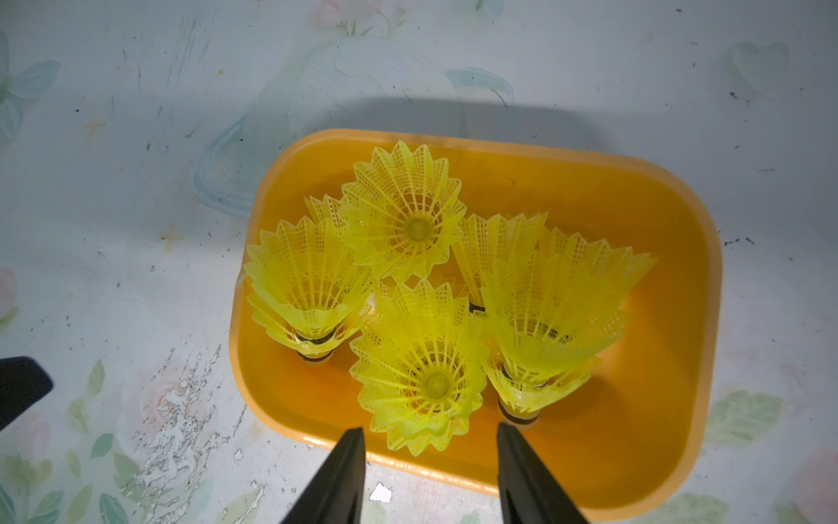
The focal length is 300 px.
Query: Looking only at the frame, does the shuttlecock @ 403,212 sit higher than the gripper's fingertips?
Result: yes
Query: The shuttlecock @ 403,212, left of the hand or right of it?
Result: left
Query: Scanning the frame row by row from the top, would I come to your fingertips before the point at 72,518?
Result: yes
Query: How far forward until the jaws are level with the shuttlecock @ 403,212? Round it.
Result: 0.10 metres
